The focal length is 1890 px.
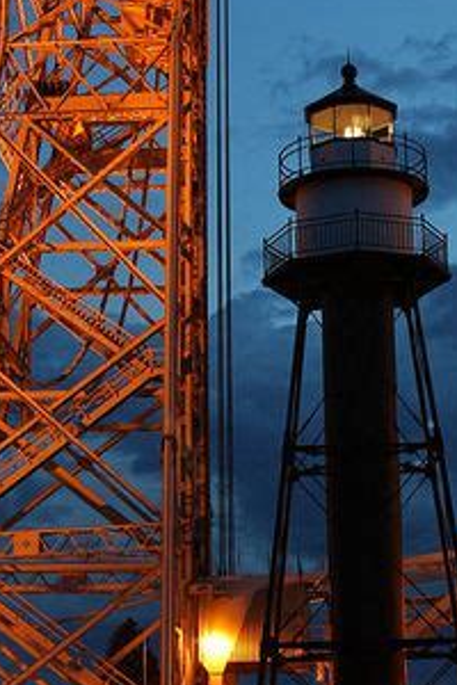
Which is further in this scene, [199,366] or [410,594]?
[410,594]

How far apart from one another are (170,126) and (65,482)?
754cm

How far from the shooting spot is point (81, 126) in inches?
1669

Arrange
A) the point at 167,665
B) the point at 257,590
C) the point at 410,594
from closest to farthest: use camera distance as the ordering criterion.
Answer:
the point at 167,665
the point at 257,590
the point at 410,594

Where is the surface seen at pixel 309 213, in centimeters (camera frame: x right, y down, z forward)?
(174, -277, 4048)

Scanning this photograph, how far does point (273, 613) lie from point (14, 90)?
12.9 meters

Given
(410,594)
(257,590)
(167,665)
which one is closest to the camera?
(167,665)

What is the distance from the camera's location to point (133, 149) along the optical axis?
3941 centimetres

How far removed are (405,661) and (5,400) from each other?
32.2 feet

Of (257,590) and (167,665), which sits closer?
(167,665)

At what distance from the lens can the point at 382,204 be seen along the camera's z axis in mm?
40082

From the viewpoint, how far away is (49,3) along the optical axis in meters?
42.5

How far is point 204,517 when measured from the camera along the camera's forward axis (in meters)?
41.8

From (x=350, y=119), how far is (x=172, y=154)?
4.97m

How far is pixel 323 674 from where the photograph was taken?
58.7m

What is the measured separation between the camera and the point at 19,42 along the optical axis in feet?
138

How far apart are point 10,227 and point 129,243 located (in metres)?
3.72

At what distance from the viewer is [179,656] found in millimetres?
36434

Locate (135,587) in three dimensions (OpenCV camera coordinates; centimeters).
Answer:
(-179, 476, 3702)

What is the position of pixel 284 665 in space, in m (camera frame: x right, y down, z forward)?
(1.14, 6.51, 38.39)

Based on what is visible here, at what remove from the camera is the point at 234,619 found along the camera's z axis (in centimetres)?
4171

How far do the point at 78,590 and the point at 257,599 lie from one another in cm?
590

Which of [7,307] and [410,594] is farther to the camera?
[410,594]
